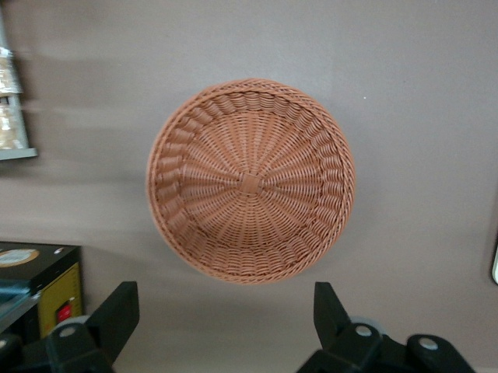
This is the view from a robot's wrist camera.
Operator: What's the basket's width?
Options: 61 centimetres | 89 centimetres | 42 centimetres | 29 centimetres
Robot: 29 centimetres
